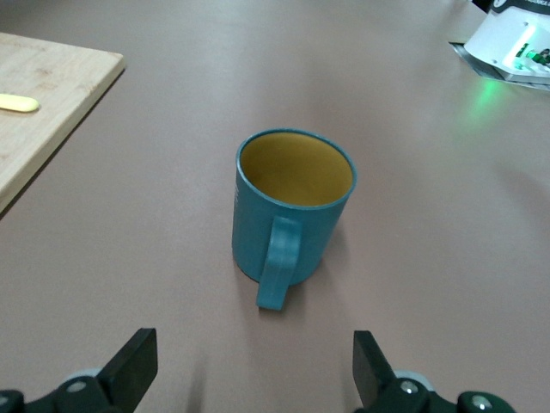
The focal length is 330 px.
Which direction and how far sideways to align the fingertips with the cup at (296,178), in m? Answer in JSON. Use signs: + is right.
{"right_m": 0.026}

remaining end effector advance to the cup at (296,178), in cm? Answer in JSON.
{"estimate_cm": 11.1}

